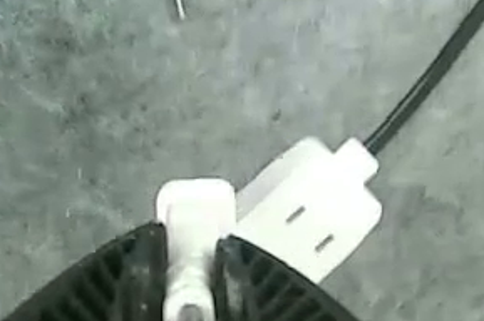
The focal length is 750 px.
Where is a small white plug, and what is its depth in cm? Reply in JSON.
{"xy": [193, 208], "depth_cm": 14.8}
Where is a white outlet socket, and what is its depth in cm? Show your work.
Location: (314, 213)
Opposite edges: (272, 162), (356, 246)
Span in the image = √((356 - 272)² + (246 - 162)²) = 119 px
Real span ≈ 3.3 cm
Depth = focal length × real span / span in the image = 750 × 3.3 / 119 = 20.8 cm
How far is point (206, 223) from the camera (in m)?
0.147
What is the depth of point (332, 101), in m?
0.217
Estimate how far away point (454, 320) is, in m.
0.238
